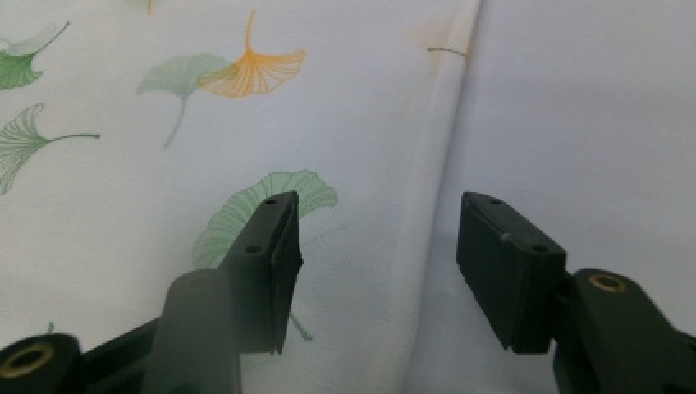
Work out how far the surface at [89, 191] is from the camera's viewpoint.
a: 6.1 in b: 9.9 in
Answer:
a
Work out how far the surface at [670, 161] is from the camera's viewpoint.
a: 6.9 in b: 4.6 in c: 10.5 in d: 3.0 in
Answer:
b
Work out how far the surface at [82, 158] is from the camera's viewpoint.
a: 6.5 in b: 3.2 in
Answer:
a
